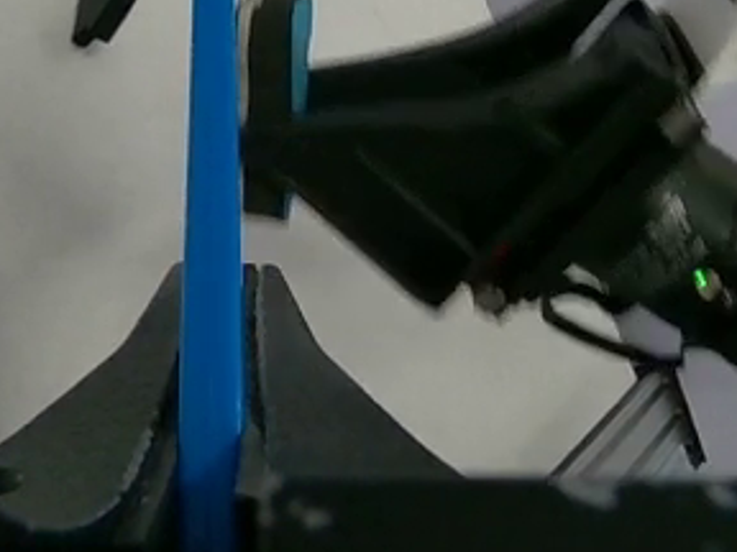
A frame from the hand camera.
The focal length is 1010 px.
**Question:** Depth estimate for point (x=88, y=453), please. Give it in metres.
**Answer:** 0.081

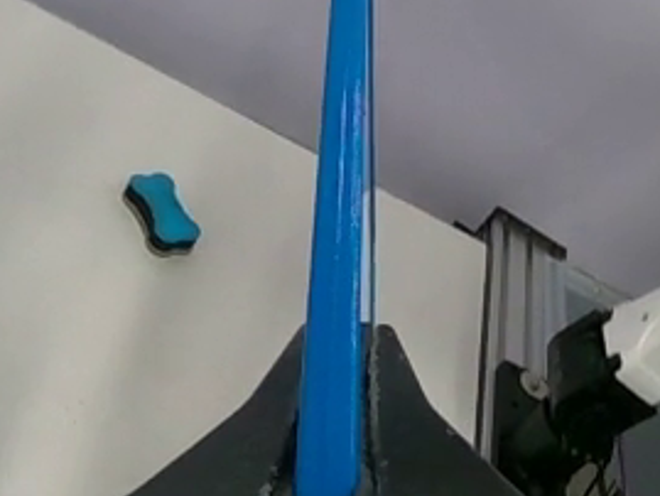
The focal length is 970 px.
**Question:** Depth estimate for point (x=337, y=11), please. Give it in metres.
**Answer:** 0.154

